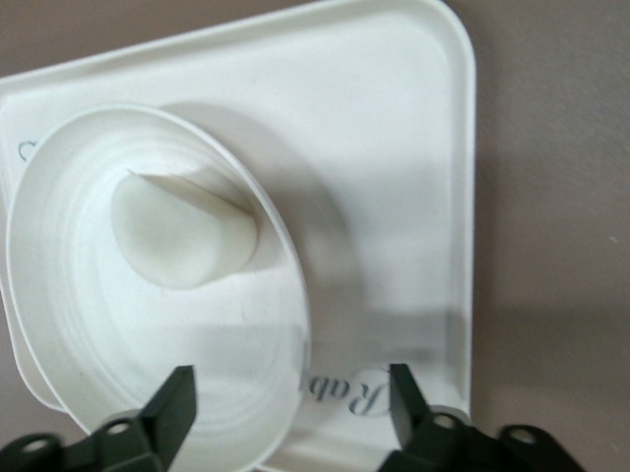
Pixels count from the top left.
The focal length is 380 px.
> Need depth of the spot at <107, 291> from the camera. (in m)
0.236 m from the camera.
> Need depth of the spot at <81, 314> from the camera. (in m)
0.244 m from the camera.
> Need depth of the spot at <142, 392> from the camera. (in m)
0.238 m from the camera.
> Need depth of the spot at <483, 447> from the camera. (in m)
0.103 m from the camera.
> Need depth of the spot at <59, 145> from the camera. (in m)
0.196 m from the camera.
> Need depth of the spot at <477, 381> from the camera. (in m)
0.164 m from the camera.
